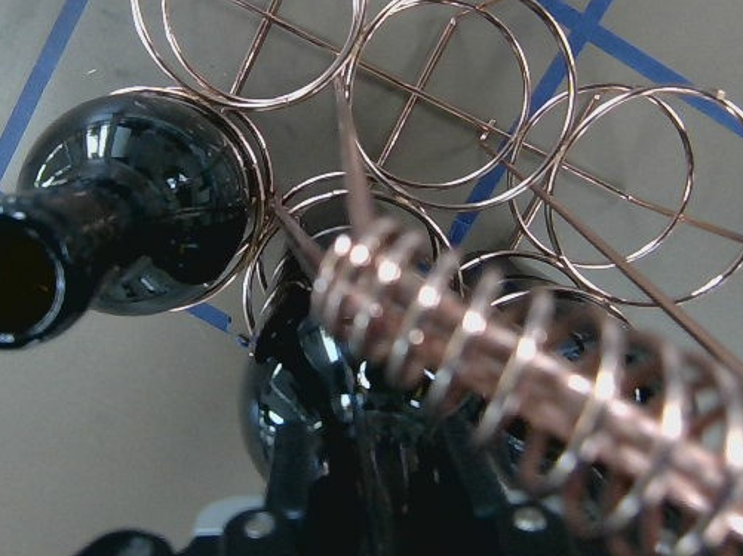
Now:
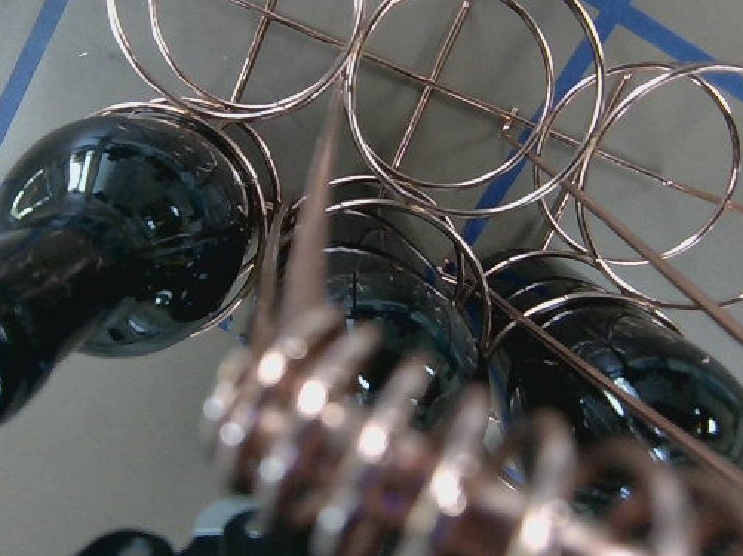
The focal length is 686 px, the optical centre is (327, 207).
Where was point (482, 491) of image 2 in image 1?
moved
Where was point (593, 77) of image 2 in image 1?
[565, 94]
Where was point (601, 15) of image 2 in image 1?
[572, 34]
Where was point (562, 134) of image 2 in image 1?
[534, 146]
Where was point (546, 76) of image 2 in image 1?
[523, 89]
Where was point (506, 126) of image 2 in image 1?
[484, 136]
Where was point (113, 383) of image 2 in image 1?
[117, 383]
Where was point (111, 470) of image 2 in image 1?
[115, 469]
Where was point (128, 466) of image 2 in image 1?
[130, 464]
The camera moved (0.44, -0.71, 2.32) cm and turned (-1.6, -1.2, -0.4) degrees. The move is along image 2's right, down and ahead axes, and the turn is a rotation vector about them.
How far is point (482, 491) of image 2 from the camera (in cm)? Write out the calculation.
In image 1: it moved, so can't triangulate
Estimated depth ≈ 12.6 cm
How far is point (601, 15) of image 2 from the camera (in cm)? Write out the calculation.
In image 1: (572, 34)
Lens distortion: small
Without the rotation = (572, 34) rotated by (1.6, 1.2, 0.4) degrees = (592, 14)
Disparity in x = 592 - 601 = -9 px, too small to triangulate
Estimated depth ≈ 33.0 cm
